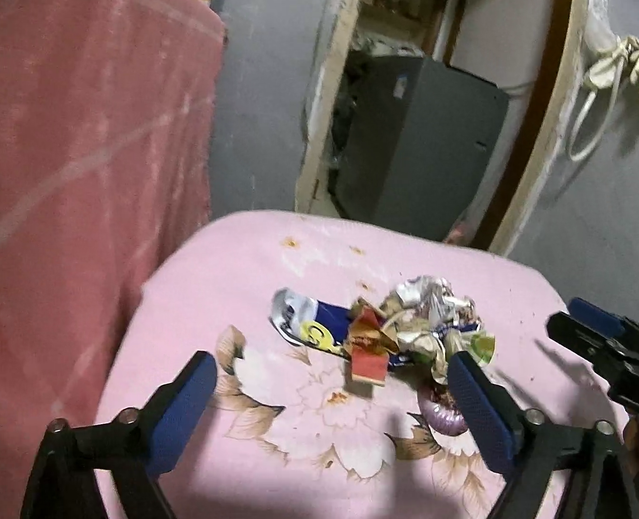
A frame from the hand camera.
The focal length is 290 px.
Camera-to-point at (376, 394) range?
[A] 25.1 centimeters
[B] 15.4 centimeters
B
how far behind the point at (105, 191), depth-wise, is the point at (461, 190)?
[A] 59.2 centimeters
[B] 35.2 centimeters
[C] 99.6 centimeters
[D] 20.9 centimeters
C
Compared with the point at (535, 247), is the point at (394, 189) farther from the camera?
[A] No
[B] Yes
B
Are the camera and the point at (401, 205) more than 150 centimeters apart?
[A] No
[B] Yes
A
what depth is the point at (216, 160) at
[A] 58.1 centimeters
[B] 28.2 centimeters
A
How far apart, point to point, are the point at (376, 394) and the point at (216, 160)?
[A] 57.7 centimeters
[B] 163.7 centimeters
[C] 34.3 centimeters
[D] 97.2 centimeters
A
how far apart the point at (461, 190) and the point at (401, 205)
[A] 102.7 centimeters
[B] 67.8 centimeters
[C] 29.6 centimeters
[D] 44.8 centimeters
C
